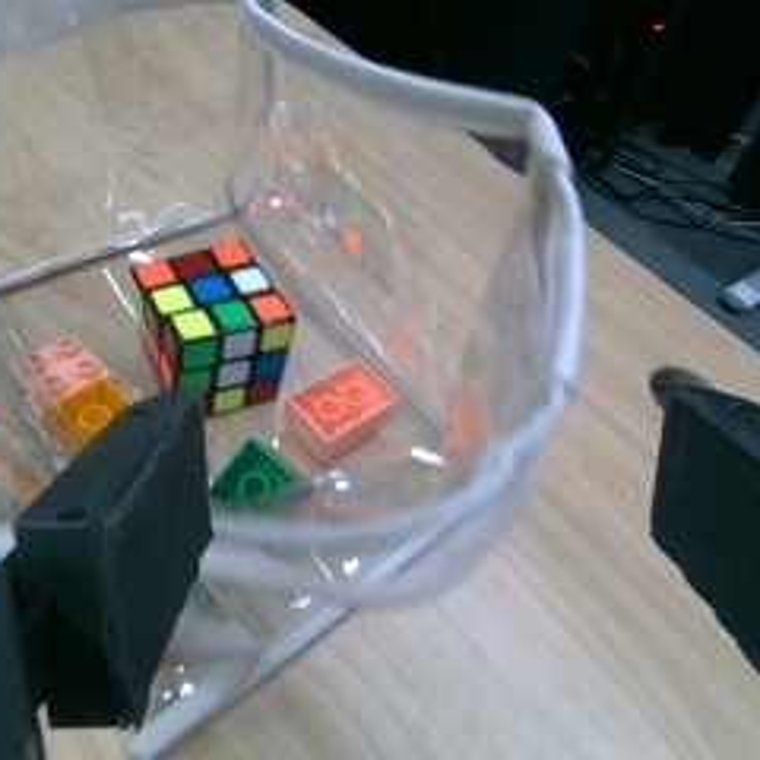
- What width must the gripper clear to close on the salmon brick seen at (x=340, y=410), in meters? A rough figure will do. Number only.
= 0.04
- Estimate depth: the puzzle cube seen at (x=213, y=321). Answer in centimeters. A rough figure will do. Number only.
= 30
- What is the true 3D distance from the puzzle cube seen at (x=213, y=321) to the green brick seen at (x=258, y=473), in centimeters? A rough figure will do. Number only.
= 7
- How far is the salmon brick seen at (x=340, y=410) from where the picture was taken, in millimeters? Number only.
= 329
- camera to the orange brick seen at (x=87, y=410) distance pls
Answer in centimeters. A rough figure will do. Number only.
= 30
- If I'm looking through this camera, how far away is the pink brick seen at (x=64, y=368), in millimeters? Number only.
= 309
